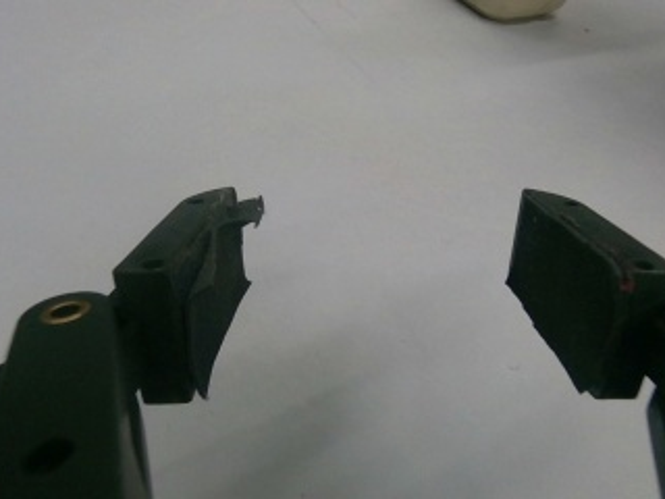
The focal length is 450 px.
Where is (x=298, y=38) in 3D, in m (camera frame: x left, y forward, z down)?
(0.020, 0.266, -0.124)

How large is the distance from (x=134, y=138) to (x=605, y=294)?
0.19 m

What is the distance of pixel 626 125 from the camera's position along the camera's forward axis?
0.825 feet

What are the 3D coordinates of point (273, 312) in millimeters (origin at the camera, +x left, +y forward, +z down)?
(19, 150, 21)

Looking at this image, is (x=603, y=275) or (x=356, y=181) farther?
(x=356, y=181)

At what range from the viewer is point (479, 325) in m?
0.15

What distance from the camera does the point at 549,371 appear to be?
0.15 meters

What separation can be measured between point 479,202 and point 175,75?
159 millimetres

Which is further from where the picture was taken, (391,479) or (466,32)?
(466,32)

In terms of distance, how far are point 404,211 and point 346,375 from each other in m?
0.08

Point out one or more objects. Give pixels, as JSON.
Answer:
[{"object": "cup", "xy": [512, 11]}]

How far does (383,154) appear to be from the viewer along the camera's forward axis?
20.8 cm

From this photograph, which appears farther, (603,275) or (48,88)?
(48,88)

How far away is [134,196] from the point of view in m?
0.17

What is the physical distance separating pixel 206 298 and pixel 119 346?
21 millimetres

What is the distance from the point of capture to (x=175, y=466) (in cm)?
11.8

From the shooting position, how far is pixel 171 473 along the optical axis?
117 mm

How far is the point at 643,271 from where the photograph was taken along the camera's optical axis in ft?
0.23
